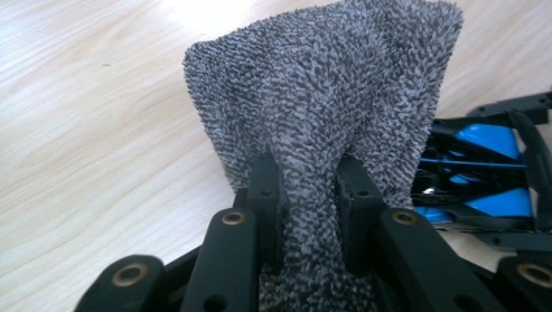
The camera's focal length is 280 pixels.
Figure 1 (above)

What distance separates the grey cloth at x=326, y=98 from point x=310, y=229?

4.0 centimeters.

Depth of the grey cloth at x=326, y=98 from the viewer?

8.8 centimeters.

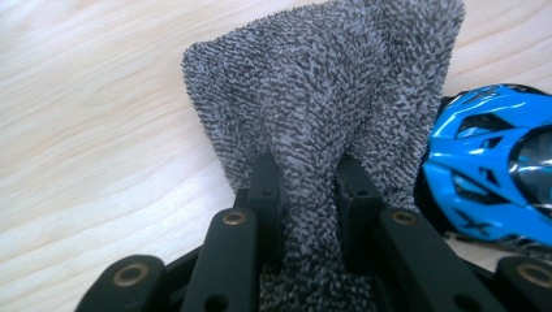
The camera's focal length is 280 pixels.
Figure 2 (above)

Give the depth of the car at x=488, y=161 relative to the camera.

11.2 centimeters.

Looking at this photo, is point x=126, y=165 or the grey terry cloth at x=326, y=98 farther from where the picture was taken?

Point x=126, y=165.

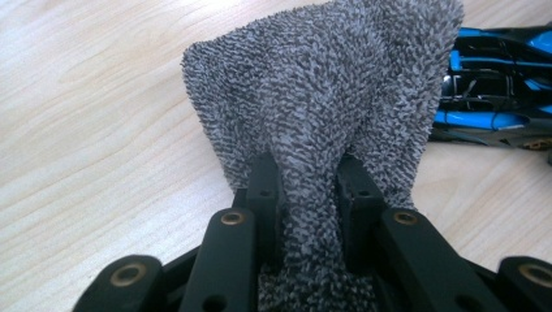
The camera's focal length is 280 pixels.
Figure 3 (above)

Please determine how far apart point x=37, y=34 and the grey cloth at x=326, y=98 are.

21.2 centimeters.

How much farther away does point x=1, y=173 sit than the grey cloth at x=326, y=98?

7.4 centimeters.

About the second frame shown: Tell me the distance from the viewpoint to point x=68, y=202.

13.6 centimeters.

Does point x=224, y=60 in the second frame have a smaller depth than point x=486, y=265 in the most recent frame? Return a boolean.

True

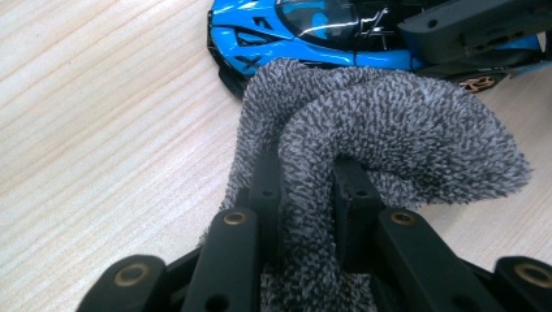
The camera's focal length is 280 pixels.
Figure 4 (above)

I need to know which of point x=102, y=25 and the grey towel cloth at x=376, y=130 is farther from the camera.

Point x=102, y=25.

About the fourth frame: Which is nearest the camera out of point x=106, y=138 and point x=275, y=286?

Point x=275, y=286.

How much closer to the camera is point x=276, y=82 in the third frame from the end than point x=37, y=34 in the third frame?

9.7 centimeters.

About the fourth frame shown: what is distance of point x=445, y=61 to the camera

10.6 centimeters.

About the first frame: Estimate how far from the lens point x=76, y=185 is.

18.0 centimeters.

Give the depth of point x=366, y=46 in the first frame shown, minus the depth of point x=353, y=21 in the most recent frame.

-2.3 centimeters.

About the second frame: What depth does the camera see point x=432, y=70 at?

9.3 centimeters.

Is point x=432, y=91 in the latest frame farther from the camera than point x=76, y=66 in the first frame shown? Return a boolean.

False

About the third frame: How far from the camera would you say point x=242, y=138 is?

10.0 centimeters.

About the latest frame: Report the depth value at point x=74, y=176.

12.4 centimeters.

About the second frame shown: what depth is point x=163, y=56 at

15.2 centimeters.

